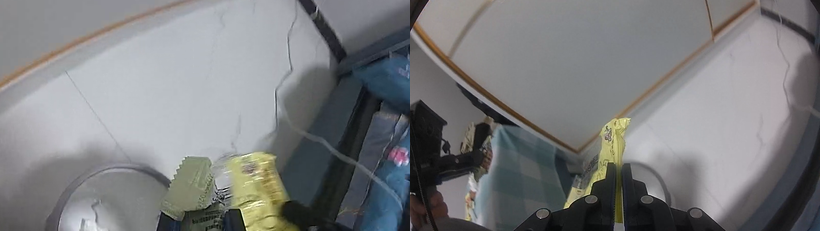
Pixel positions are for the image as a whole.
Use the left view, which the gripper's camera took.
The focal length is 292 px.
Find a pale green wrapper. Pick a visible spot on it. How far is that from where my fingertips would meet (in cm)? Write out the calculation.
Where the fingertips would meet: at (198, 222), depth ~ 13.1 cm
Pale green wrapper: at (196, 203), depth ~ 11.3 cm
Forward = object depth - fingertip depth = 11.3 - 13.1 = -1.8 cm
Right of the fingertips ~ -0.1 cm
Down from the fingertips ~ -1.2 cm
Distance = sqrt(forward**2 + right**2 + down**2) = sqrt((-1.8)**2 + (-0.1)**2 + (-1.2)**2) = 2.2 cm
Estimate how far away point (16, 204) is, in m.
0.448
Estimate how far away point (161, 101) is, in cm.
68.6
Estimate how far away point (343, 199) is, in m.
0.528
